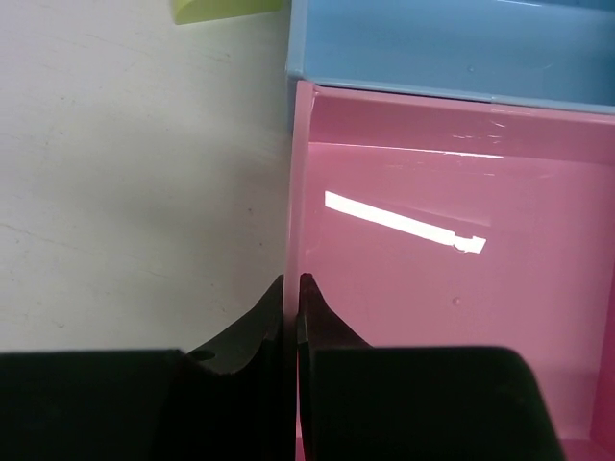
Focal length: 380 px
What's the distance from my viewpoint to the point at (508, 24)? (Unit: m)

0.181 metres

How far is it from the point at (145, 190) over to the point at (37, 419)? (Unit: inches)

6.1 inches

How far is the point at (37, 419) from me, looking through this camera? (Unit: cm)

3.0 centimetres

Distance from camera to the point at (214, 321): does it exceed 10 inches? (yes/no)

No

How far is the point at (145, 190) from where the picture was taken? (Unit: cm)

17.3 centimetres

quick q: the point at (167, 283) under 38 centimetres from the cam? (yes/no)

Yes

